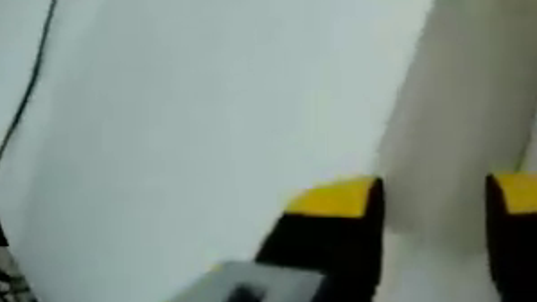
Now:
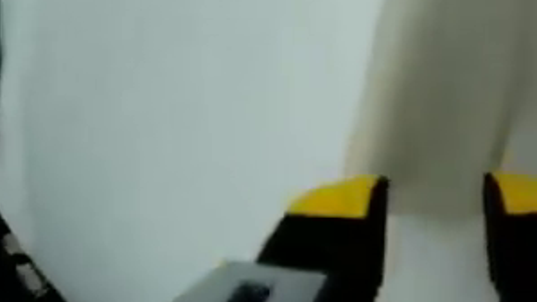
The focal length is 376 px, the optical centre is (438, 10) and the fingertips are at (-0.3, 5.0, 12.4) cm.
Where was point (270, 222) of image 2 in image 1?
[269, 222]
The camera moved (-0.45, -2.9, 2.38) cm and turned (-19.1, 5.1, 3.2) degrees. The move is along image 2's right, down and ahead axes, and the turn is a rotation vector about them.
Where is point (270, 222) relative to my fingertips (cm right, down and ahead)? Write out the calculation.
Match in image 1: (269, 222)
Lens distortion: too large to triangulate
Depth ≈ 14.9 cm
Right of the camera ≈ -8.2 cm
Down from the camera ≈ 10.3 cm
From the fingertips = (right, down, depth) - fingertips = (-8.2, 10.3, 14.9) - (-0.3, 5.0, 12.4) = (-7.9, 5.3, 2.5) cm
Between the fingers? no
